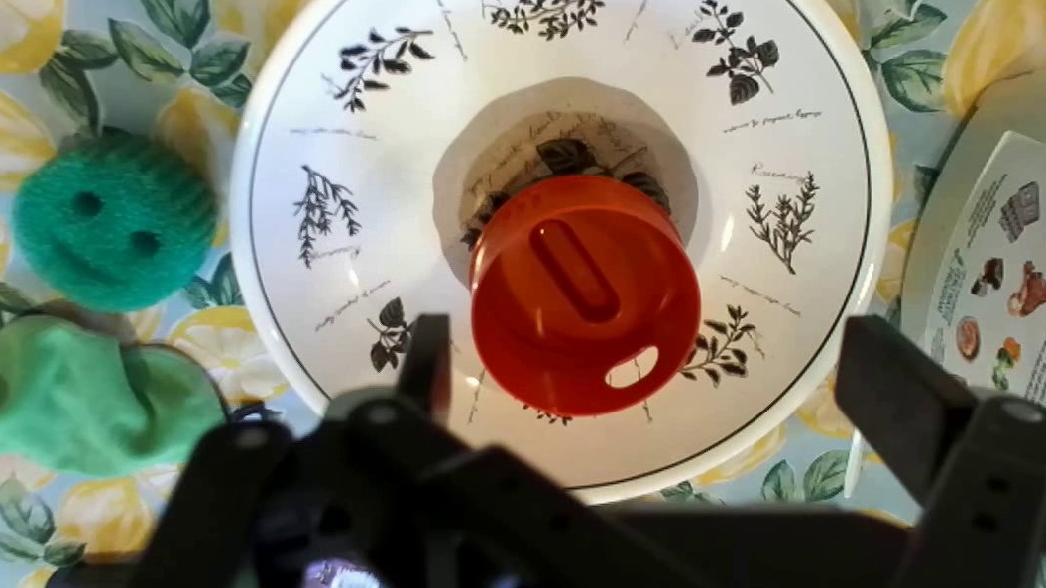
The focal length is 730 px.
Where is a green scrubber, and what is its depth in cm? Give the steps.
Pixel: (114, 220)
Endpoints: (45, 281), (189, 164)
Size in pixels = sqrt((189 - 45)**2 + (281 - 164)**2) = 186 px
Real size ~ 10.3 cm
Depth = focal length * real size / size in pixels = 730 * 10.3 / 186 = 40.4 cm
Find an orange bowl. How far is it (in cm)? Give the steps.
Pixel: (559, 354)
Endpoints: (580, 174), (590, 417)
Size in pixels = sqrt((590 - 580)**2 + (417 - 174)**2) = 243 px
Real size ~ 13.0 cm
Depth = focal length * real size / size in pixels = 730 * 13.0 / 243 = 39.1 cm
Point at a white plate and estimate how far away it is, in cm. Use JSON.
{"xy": [871, 166], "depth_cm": 35.4}
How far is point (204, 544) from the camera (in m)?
0.087
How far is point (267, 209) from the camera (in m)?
0.370
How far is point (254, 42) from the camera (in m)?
0.392
